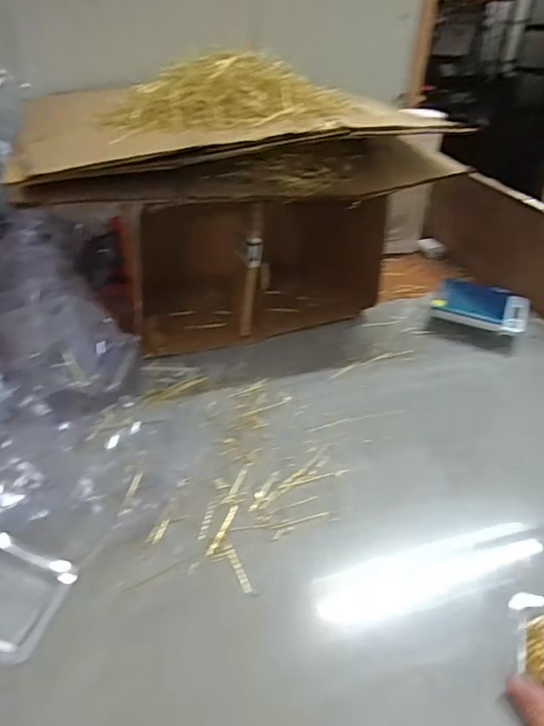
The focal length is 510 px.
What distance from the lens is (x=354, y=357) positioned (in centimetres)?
69.5

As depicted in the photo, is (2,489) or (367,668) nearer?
(367,668)

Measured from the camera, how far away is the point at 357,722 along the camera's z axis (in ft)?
1.106

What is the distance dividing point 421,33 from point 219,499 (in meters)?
1.045

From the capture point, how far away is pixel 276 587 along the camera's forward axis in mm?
414

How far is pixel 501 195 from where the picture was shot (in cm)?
86.5

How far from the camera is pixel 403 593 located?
41.3 cm

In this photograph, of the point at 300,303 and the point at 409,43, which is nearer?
the point at 300,303

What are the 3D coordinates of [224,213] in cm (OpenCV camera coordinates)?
(-7.2, -22.9, 78.3)

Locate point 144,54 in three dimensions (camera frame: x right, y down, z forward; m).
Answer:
(-0.208, -0.502, 0.829)

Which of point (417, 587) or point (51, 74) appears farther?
point (51, 74)

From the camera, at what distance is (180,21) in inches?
32.40

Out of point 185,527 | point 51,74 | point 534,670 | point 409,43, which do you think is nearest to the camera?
point 534,670

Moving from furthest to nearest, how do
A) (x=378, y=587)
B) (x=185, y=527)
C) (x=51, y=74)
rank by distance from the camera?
(x=51, y=74) > (x=185, y=527) > (x=378, y=587)

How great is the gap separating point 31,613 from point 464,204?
36.78 inches

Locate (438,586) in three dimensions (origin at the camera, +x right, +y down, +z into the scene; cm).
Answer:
(13.6, 18.3, 41.7)

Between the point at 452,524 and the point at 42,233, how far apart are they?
0.672 m

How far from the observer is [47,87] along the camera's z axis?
0.784 meters

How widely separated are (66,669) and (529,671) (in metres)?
0.325

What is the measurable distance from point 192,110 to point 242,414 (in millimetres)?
356

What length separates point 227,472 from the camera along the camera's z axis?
0.514 m

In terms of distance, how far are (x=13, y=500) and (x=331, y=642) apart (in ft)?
0.992

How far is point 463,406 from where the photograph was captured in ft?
2.015
